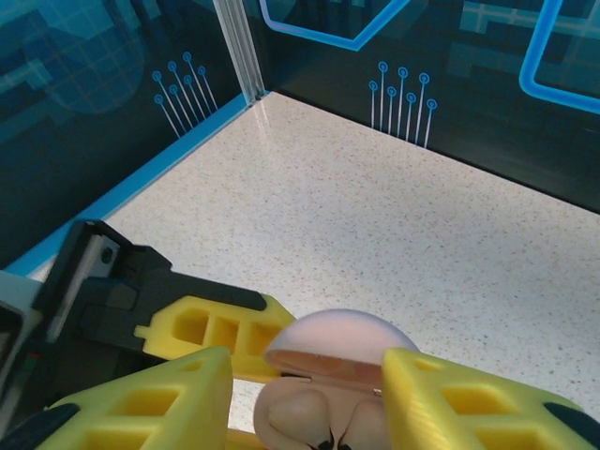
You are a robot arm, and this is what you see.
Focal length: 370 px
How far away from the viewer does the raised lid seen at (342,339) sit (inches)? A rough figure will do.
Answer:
About 4 in.
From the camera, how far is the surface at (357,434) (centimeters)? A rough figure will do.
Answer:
About 10 cm.
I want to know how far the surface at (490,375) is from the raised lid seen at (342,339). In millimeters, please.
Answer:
About 34 mm.
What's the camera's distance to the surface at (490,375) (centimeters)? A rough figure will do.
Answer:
About 7 cm.
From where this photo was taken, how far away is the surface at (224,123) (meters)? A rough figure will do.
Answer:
About 0.79 m.
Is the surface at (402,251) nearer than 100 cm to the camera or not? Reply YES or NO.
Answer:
YES.
